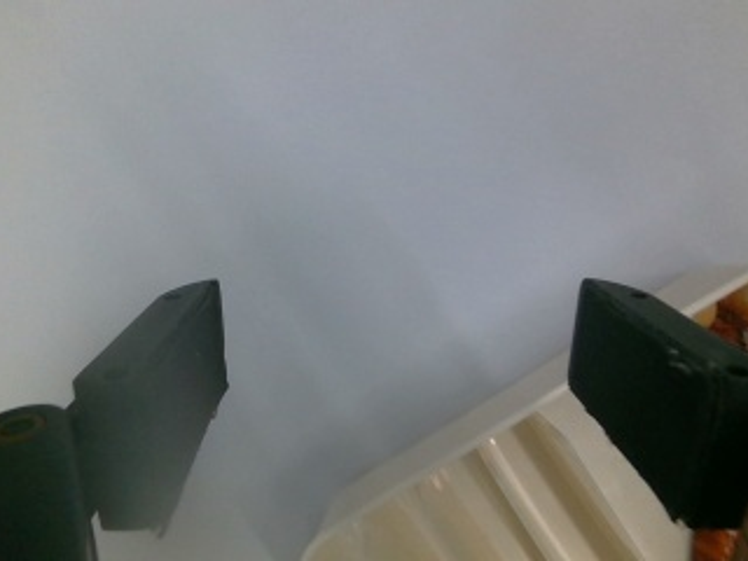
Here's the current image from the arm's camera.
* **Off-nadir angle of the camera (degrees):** 5 deg
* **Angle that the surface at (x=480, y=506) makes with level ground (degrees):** 1 deg
